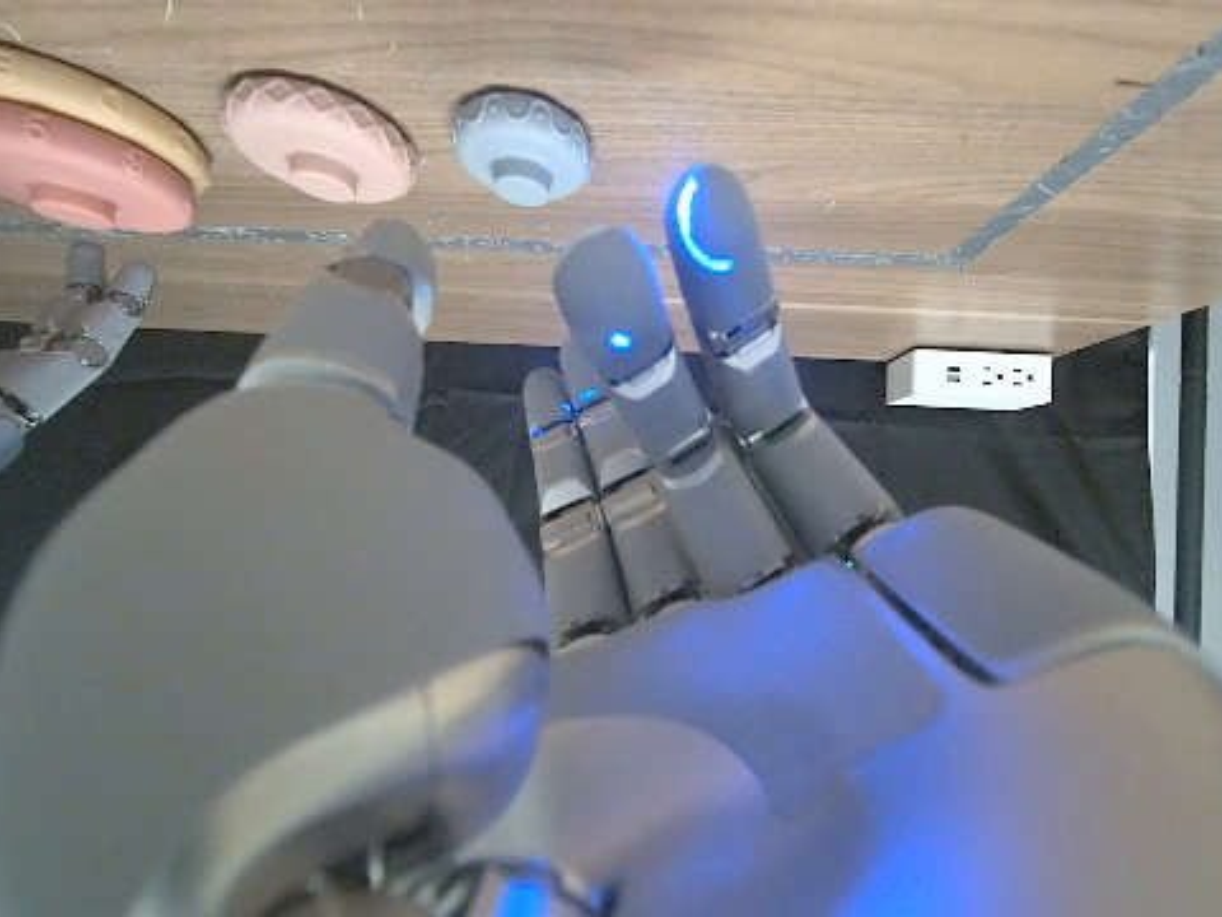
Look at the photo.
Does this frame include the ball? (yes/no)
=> no
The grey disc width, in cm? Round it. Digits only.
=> 6
